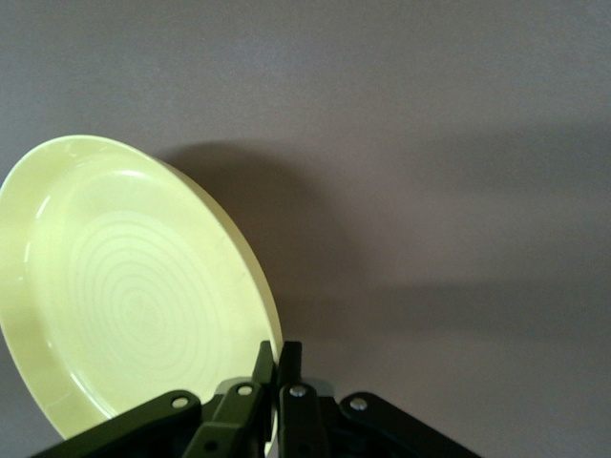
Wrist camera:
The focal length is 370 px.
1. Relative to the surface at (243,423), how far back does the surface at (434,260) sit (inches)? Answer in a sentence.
The additional distance from the camera to the surface at (434,260), beyond the surface at (243,423), is 4.2 in.
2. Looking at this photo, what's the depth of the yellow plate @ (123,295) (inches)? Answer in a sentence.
From where the picture was taken, the yellow plate @ (123,295) is about 7.9 in away.
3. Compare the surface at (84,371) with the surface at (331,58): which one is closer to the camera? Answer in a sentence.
Comparing how far the surface at (84,371) and the surface at (331,58) are from the camera, the nearer is the surface at (331,58).
